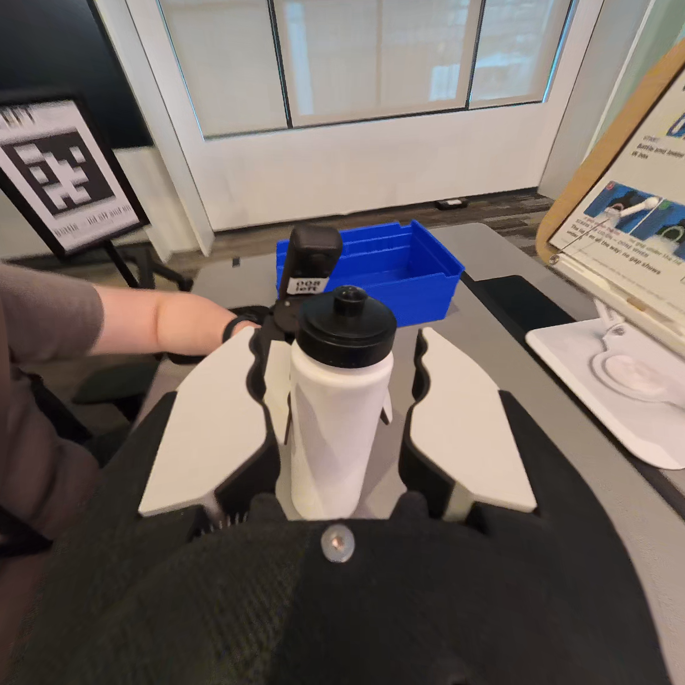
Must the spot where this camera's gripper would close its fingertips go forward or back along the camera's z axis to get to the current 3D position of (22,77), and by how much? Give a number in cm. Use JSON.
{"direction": "forward", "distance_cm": 80.2}

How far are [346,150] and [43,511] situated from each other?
2.908m

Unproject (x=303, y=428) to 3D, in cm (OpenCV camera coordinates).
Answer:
(-2.8, 6.2, 20.6)

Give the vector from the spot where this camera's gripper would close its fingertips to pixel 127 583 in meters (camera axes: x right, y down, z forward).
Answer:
(-0.034, 0.047, -0.097)

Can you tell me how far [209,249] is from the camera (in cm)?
257.1

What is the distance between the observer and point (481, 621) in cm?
4.2

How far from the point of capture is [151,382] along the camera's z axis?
59.4 centimetres

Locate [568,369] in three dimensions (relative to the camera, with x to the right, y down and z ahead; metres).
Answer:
(0.313, 0.037, 0.399)

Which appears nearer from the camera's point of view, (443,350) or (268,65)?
(443,350)

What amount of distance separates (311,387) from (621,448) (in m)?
0.371

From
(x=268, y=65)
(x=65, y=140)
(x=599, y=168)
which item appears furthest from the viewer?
(x=268, y=65)

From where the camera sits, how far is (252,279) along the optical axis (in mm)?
667

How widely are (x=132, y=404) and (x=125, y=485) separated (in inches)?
28.04

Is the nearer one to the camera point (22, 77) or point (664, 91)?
point (664, 91)

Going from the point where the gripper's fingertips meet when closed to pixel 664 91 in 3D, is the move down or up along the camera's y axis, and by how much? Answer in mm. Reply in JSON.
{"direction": "up", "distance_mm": 242}

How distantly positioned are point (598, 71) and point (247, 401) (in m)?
3.711

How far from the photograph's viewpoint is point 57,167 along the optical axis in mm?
662

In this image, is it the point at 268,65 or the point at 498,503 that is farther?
the point at 268,65

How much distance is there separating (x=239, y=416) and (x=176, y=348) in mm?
429

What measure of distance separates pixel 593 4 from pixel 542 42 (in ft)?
1.135

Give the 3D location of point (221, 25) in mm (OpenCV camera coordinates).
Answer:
(-831, -2179, 1978)

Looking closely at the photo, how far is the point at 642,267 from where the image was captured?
0.284 m

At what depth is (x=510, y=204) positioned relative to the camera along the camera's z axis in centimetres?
284.9

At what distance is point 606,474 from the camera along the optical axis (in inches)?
11.86

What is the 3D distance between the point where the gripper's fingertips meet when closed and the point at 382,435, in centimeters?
24.8

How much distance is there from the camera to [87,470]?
439 mm

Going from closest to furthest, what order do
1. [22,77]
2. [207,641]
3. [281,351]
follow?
[207,641], [281,351], [22,77]
